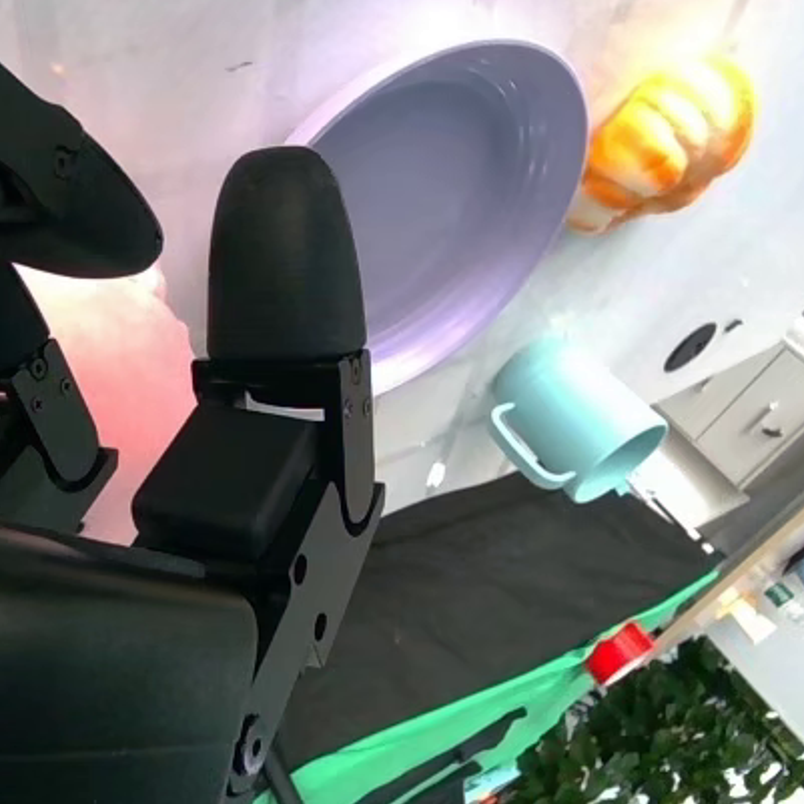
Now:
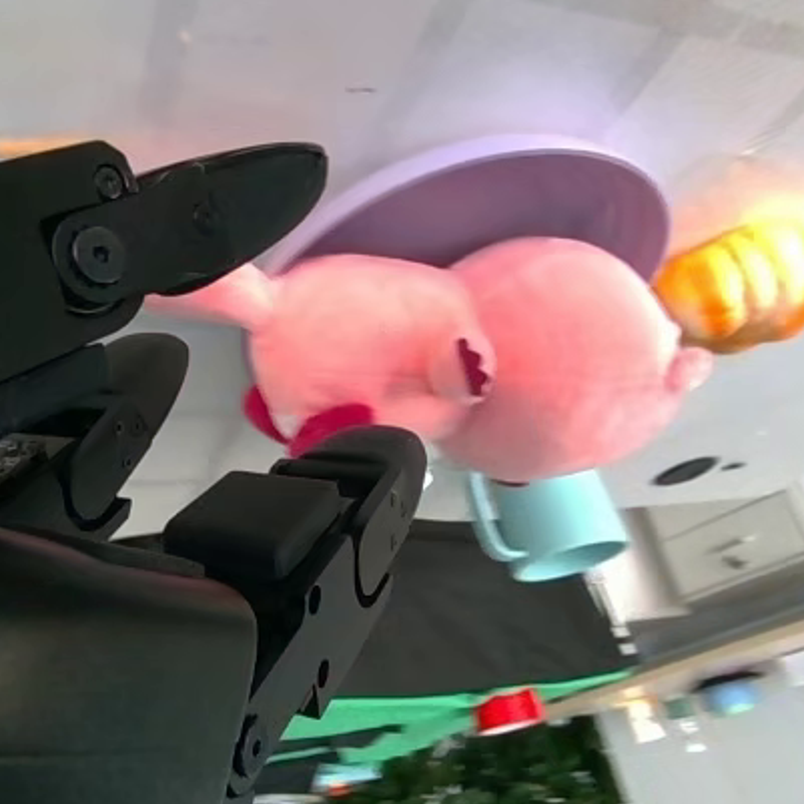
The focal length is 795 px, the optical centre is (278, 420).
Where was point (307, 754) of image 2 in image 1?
[445, 775]
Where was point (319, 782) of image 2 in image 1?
[468, 802]
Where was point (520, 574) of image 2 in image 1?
[574, 496]
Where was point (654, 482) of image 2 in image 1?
[667, 367]
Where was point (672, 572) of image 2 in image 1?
[719, 463]
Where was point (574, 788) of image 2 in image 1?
[712, 716]
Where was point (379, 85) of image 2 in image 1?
[257, 53]
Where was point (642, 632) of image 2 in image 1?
[714, 533]
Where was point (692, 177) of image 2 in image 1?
[583, 43]
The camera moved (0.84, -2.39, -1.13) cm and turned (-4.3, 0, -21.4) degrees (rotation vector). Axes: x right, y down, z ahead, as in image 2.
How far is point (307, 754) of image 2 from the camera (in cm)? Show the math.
In image 1: (445, 775)
Lens distortion: small
With the camera's turn undone = (445, 775) rotated by (4.3, 0, 21.4) degrees = (314, 742)
Disparity in y = 742 − 754 = -12 px
Pixels from centre = 742 − 420 = 322 px
Depth = (focal length × move down − pixels from centre × move ahead) / disparity = (795 × (-2.39) − 322 × (-1.13)) / (-12) = (-1900.05 − (-363.86)) / (-12) = -1536.19 / (-12) = 128.0 cm
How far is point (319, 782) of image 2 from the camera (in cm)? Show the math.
In image 1: (468, 802)
Lens distortion: small
With the camera's turn undone = (468, 802) rotated by (4.3, 0, 21.4) degrees = (325, 773)
Disparity in y = 773 − 782 = -9 px, too small to triangulate
Depth by eye ≈ 149.0 cm
